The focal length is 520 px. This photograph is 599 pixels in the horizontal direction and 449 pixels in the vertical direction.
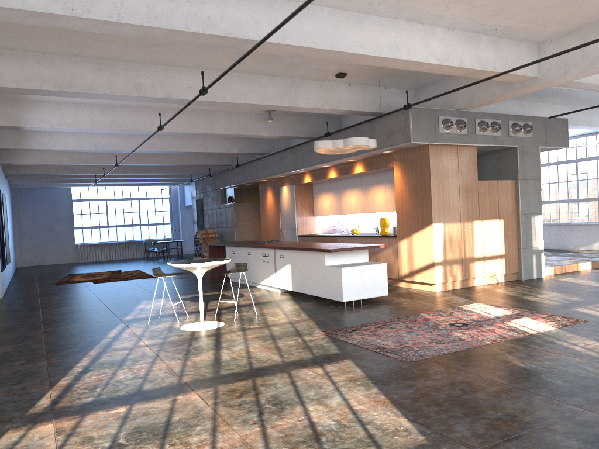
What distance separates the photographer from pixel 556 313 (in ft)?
23.2

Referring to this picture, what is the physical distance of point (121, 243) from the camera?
83.9ft

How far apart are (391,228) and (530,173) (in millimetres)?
3160

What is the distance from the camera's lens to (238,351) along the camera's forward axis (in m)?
5.91

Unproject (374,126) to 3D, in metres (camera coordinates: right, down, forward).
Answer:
(1.03, -2.12, 10.02)

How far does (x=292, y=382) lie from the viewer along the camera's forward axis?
4.67 metres

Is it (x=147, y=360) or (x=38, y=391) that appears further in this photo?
(x=147, y=360)

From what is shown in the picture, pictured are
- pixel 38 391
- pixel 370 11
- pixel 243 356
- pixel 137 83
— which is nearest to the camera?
pixel 38 391

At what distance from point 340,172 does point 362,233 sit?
171cm

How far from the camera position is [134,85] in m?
7.85

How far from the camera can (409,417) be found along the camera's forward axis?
3711 mm

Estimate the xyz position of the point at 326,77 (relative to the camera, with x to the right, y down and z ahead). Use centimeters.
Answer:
(9, -282, 921)

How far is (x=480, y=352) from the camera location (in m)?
5.33

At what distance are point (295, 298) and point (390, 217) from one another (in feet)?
11.2

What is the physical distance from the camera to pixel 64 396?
461cm

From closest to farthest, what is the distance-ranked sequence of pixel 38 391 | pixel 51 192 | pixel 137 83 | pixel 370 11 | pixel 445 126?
pixel 38 391 → pixel 370 11 → pixel 137 83 → pixel 445 126 → pixel 51 192

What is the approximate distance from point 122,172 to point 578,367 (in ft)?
56.5

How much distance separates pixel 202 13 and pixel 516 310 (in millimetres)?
5551

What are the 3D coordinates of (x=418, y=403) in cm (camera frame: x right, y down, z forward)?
(75, 129, 399)

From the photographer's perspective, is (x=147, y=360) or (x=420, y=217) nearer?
(x=147, y=360)

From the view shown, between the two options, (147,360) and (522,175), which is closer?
(147,360)

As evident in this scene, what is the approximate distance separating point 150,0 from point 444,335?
190 inches

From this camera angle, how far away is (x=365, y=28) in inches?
253
